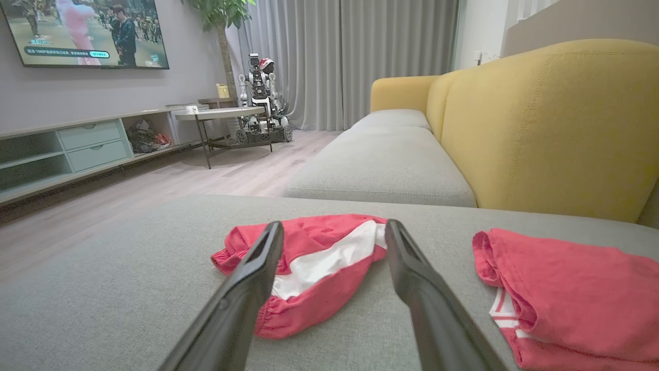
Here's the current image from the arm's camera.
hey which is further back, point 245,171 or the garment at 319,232 Point 245,171
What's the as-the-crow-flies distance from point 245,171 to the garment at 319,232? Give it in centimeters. 200.5 cm
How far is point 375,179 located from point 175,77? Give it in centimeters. 312.2 cm
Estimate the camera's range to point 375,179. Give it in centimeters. 73.9 cm
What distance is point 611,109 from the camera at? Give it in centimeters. 45.4 cm
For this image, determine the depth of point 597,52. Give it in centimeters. 45.0 cm
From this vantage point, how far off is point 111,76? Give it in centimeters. 219.0 cm
